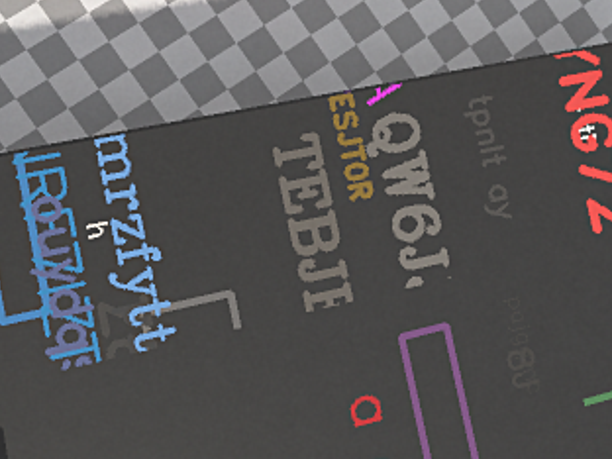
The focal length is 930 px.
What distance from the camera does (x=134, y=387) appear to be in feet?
0.702

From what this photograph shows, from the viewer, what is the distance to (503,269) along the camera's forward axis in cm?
22.7

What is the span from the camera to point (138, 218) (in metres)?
0.215

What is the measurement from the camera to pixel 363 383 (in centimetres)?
22.1

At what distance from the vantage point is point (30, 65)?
0.234 meters

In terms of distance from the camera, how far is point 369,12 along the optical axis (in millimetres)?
246

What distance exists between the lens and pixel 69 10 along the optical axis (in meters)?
0.235

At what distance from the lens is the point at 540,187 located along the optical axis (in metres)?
0.229

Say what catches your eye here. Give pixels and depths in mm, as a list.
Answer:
- book (312,354): 220 mm

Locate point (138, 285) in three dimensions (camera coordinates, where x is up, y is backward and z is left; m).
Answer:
(-0.012, -0.215, 0.037)

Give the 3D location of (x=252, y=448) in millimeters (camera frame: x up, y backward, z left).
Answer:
(-49, -217, 12)
